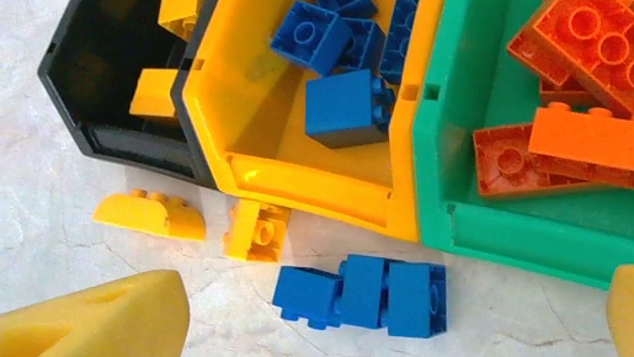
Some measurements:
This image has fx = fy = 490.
**If you nudge a selection box from the yellow lego at (x=152, y=213) to the blue brick at (x=395, y=51) on this image using arrow keys, do you press left or right?**
Right

**Hooking the yellow lego at (x=152, y=213) and towing it leftward across the picture would take it which way, away from the centre or toward the centre?**
Away from the centre

